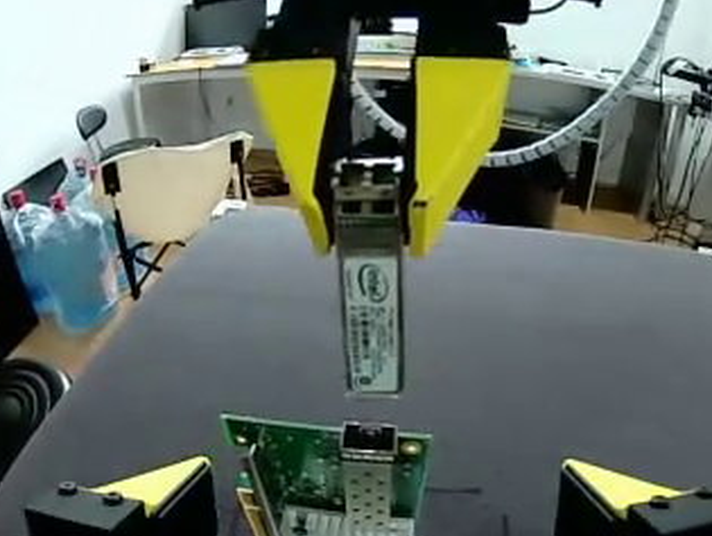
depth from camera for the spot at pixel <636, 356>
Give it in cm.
roughly 36.6 centimeters
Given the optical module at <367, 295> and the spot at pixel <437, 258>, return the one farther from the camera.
the spot at pixel <437, 258>
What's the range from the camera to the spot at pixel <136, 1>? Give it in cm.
roughly 231.1 centimeters
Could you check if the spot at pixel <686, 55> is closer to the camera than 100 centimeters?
no
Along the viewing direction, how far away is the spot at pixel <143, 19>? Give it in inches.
roughly 95.3 inches
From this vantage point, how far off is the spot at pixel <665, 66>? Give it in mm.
roughly 1774 millimeters
